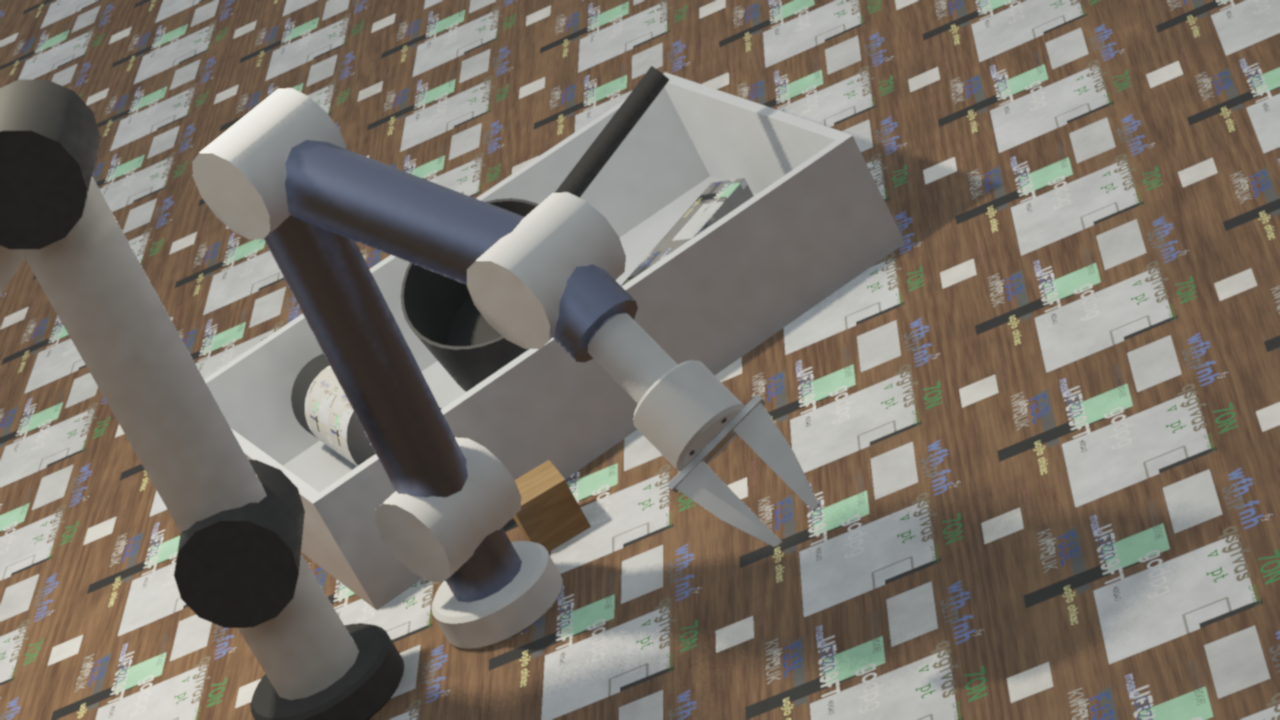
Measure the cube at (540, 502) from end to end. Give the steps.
Actual size ≈ 6.9 cm
Edges: (524, 474), (564, 541)
Size in the image = sqrt((564 - 524)^2 + (541 - 474)^2) = 78 px
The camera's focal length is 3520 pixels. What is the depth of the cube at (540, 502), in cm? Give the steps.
Depth = focal length * actual size / size in the image = 3520 * 6.9 / 78 = 311.4 cm
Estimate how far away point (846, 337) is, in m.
3.153
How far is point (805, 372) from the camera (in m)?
3.131
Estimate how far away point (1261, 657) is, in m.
2.438
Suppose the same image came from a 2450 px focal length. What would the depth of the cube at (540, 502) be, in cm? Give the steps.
Depth = focal length * actual size / size in the image = 2450 * 6.9 / 78 = 216.7 cm
